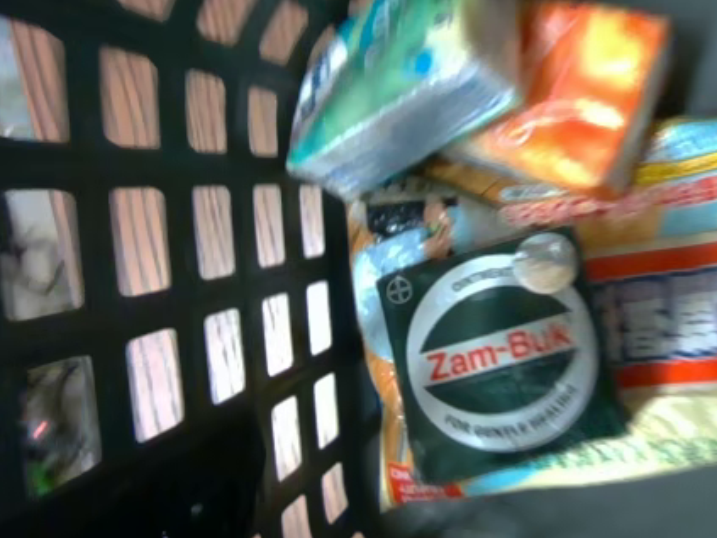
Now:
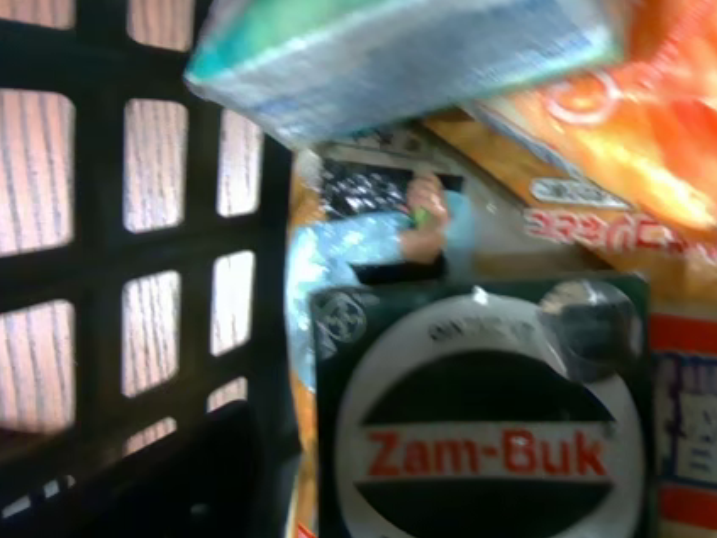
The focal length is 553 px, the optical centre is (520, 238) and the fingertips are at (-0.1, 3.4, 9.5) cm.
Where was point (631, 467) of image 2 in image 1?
[586, 334]
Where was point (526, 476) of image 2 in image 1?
[526, 357]
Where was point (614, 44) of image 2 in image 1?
[516, 96]
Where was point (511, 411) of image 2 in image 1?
[509, 321]
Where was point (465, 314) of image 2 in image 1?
[471, 271]
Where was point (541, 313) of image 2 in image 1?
[515, 258]
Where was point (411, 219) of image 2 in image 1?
[428, 231]
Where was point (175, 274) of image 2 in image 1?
[285, 294]
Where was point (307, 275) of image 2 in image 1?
[367, 283]
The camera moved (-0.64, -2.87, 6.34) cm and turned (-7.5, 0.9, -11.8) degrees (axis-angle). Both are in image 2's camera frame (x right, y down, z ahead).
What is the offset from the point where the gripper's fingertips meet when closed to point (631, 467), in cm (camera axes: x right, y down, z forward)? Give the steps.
Same point in image 1: (586, 334)
Lens distortion: small
Corrected for the turn = (586, 334) rotated by (7.5, -0.9, 11.8) degrees = (563, 271)
Parallax in y = 271 - 467 = -196 px
Pixels from centre = 271 - 238 = 33 px
Depth = (focal length * move down - pixels from centre * move ahead) / parallax = (553 * (-2.87) - 33 * 6.34) / (-196) = (-1587.11 - 209.22) / (-196) = -1796.33 / (-196) = 9.2 cm
Right of the camera = (x - centre x) * depth / focal length = (631 - 520) * 9.2 / 553 = 1.8 cm
Down from the camera = (y - centre y) * depth / focal length = (467 - 238) * 9.2 / 553 = 3.8 cm
Offset = (right, down, depth) - fingertips = (1.8, 3.8, 9.2) - (-0.1, 3.4, 9.5) = (1.9, 0.4, -0.3) cm
Between the fingers? yes
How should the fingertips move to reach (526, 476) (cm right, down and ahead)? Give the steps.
Same point in image 1: (526, 357)
Lens distortion: small
Corrected for the turn = (526, 357) rotated by (7.5, -0.9, 11.8) degrees = (501, 281)
Parallax in y = 281 - 476 = -195 px
Pixels from centre = 281 - 238 = 43 px
Depth = (focal length * move down - pixels from centre * move ahead) / parallax = (553 * (-2.87) - 43 * 6.34) / (-195) = (-1587.11 - 272.62) / (-195) = -1859.73 / (-195) = 9.5 cm
Right of the camera = (x - centre x) * depth / focal length = (526 - 520) * 9.5 / 553 = 0.1 cm
Down from the camera = (y - centre y) * depth / focal length = (476 - 238) * 9.5 / 553 = 4.1 cm
Offset = (right, down, depth) - fingertips = (0.1, 4.1, 9.5) - (-0.1, 3.4, 9.5) = (0.2, 0.7, 0.0) cm
Between the fingers? yes
